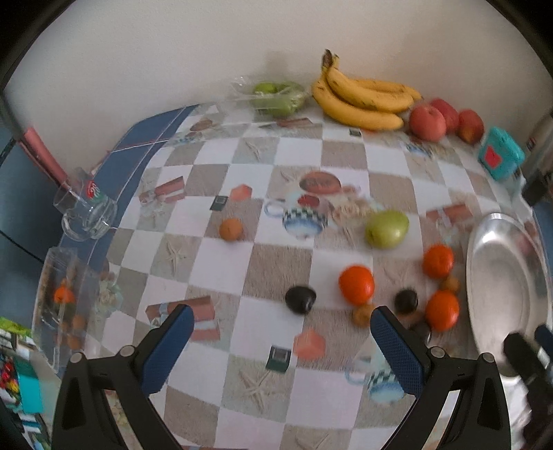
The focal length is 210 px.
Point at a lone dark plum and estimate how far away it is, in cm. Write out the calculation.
Location: (301, 299)
Edges: (292, 312), (306, 285)
Span in pixels = sqrt((306 - 292)^2 + (312 - 285)^2) = 30 px
Actual span ≈ 2.8 cm
Depth = focal length * actual span / span in pixels = 210 * 2.8 / 30 = 19.6 cm
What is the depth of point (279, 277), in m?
0.219
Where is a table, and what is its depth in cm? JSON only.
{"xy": [221, 256], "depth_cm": 23.8}
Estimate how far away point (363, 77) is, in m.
0.323
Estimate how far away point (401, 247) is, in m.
0.215
